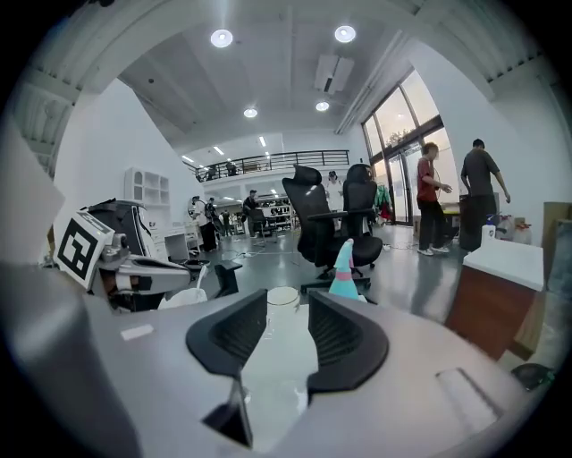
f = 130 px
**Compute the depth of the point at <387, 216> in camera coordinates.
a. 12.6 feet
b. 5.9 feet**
a. 12.6 feet

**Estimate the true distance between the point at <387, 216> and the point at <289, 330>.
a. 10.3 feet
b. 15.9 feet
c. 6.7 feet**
b. 15.9 feet

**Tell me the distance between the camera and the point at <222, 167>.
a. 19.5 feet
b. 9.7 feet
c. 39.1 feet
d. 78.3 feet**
a. 19.5 feet

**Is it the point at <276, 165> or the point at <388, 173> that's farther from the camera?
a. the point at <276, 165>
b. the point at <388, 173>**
a. the point at <276, 165>

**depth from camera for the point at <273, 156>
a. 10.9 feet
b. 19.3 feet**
b. 19.3 feet

